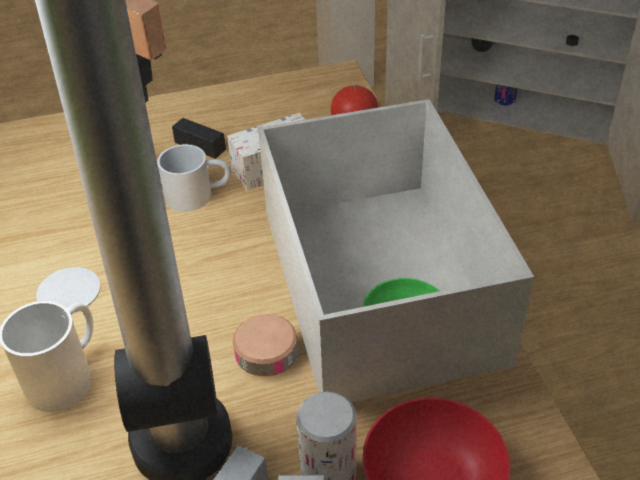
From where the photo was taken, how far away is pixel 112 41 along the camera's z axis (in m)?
0.71

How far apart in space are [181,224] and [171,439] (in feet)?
1.45

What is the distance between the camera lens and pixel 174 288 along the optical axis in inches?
34.33

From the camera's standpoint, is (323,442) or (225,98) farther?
(225,98)

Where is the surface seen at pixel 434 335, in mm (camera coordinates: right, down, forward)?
(139, 116, 1040)

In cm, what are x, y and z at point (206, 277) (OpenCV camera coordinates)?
(-16.7, 5.5, 126.1)

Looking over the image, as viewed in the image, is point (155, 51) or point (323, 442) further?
point (155, 51)

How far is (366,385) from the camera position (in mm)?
1076

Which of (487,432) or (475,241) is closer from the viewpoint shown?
(487,432)

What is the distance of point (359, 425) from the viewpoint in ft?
3.50

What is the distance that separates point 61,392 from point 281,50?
205.6 centimetres

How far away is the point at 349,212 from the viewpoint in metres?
1.35

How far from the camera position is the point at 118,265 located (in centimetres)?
83.1

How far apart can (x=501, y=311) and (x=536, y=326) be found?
3.374 feet

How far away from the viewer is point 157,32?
99.2cm

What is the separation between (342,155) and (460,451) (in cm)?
49.0

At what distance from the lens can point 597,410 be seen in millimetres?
1844

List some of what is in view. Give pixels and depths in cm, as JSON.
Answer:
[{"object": "can", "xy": [327, 436], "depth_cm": 91.4}, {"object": "coaster", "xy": [70, 287], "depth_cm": 124.9}]
